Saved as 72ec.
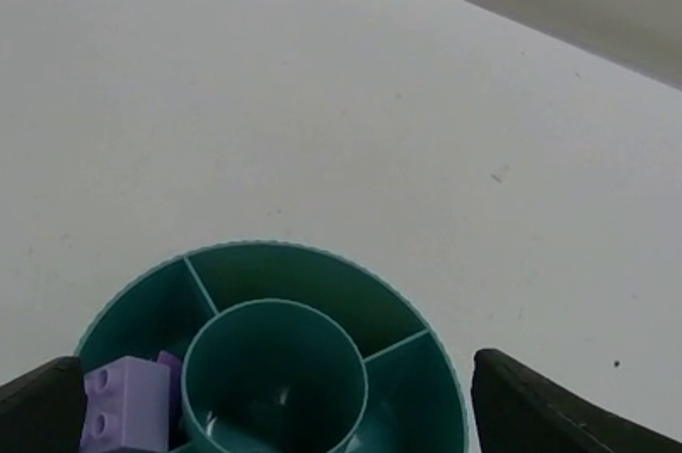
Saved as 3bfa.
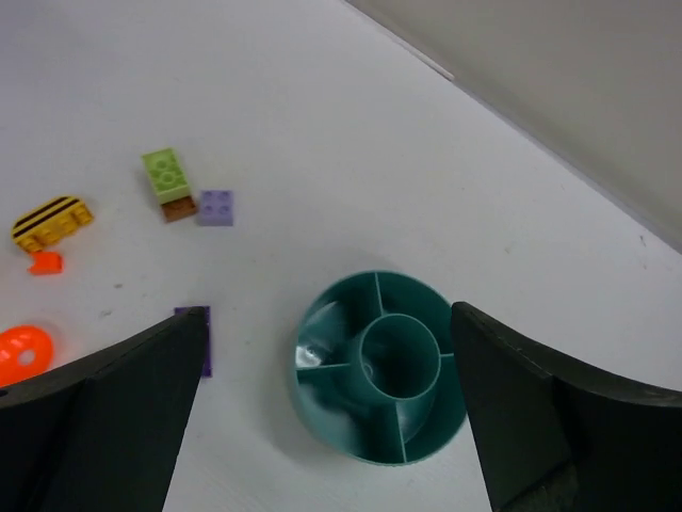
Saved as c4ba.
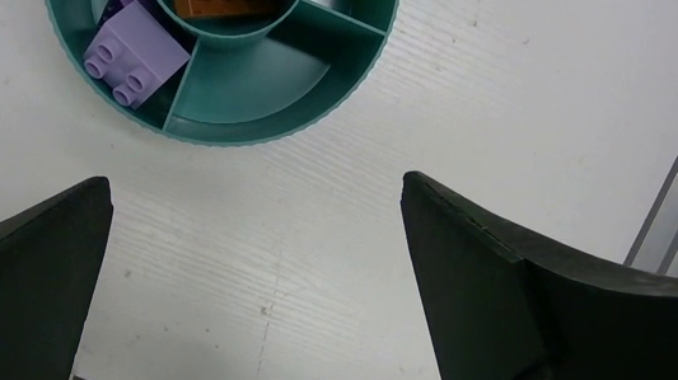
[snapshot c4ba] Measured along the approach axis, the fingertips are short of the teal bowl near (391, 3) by 9.8 cm.
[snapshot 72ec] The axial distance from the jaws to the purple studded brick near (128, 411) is 3.0 cm.
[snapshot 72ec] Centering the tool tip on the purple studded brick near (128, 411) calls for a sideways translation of 5.3 cm left.
